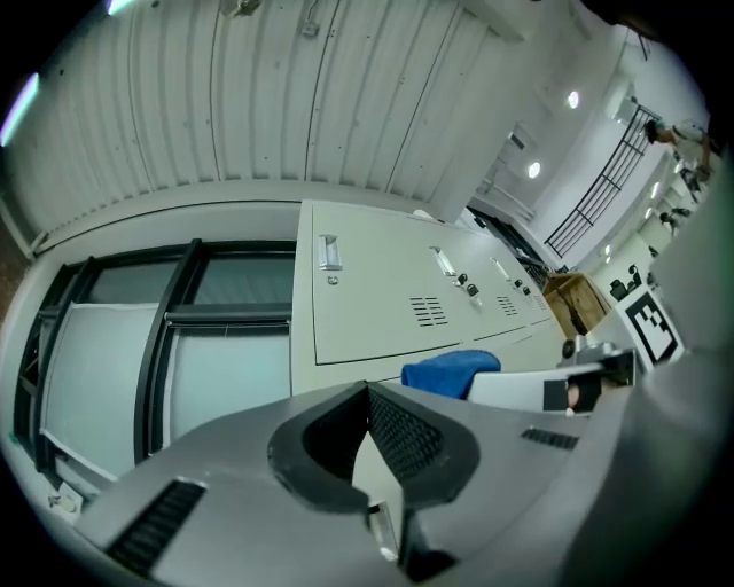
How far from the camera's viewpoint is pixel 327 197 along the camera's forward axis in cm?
124.0

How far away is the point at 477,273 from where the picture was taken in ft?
1.467

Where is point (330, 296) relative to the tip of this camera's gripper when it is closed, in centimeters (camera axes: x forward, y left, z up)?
(16.6, 6.4, 5.1)

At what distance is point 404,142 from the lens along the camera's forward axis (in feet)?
3.651

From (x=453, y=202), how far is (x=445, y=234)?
47.93 inches

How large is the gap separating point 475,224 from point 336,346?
271.6cm

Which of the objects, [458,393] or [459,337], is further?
[459,337]

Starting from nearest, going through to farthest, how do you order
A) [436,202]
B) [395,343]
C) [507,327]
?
[395,343] < [507,327] < [436,202]

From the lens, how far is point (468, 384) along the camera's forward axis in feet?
0.348

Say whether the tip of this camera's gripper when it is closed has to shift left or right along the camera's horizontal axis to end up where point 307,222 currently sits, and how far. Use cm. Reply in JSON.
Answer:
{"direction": "left", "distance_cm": 14.2}

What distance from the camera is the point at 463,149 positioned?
1105 millimetres

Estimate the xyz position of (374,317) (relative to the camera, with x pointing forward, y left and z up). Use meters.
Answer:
(0.274, -0.014, -0.035)

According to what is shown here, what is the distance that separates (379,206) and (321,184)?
522 mm

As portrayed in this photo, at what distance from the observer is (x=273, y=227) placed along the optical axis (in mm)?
1218

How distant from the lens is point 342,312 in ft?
0.867

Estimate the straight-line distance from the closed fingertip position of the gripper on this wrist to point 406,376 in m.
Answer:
0.043

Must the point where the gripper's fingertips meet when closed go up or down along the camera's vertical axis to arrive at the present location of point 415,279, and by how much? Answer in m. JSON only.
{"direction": "up", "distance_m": 0.087}

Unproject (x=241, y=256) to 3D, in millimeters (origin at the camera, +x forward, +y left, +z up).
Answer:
(1289, 1069, 337)

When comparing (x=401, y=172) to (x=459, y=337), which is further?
(x=401, y=172)

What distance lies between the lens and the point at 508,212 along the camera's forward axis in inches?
169.38

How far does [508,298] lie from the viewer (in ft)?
1.396

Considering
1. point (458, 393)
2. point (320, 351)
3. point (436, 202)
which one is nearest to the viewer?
point (458, 393)

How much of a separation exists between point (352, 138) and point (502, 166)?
4.806 metres

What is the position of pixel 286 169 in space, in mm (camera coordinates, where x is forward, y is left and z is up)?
(1128, 631, 1006)

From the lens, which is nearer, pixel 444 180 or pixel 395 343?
pixel 395 343

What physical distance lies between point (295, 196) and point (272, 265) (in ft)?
1.950

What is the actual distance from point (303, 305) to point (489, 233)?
283.0 centimetres
